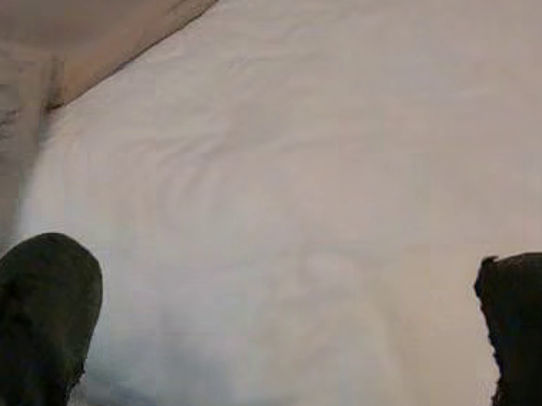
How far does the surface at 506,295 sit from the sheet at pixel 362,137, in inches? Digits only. 12.2
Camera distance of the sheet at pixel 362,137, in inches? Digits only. 15.7
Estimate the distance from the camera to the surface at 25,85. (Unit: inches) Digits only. 14.2
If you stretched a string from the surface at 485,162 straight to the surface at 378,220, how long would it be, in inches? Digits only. 3.7
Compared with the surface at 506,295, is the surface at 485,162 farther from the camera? yes
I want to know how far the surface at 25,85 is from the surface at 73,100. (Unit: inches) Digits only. 2.5
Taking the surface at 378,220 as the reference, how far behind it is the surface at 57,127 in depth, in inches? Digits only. 2.2
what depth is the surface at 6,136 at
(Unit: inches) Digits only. 13.1
